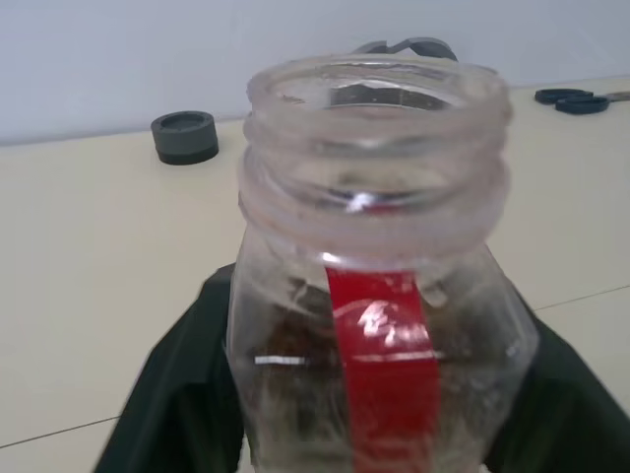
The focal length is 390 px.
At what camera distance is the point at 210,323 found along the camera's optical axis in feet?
0.221

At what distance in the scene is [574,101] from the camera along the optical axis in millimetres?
484

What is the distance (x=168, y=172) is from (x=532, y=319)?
35.9 cm

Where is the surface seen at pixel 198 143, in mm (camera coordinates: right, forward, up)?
(-115, 378, 94)

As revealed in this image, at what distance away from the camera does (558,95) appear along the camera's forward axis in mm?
511

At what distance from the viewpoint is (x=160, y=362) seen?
0.210ft

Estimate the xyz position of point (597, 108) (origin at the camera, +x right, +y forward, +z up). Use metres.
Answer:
(0.352, 0.485, 0.165)

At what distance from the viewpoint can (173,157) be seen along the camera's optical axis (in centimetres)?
38.9

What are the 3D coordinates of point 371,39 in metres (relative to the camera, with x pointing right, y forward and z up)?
(0.070, 0.492, 0.254)

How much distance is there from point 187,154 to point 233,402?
0.356m

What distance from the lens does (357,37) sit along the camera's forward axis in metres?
0.489

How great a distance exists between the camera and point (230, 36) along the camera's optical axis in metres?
0.454

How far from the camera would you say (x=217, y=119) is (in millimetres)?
495

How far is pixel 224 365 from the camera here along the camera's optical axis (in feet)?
0.206
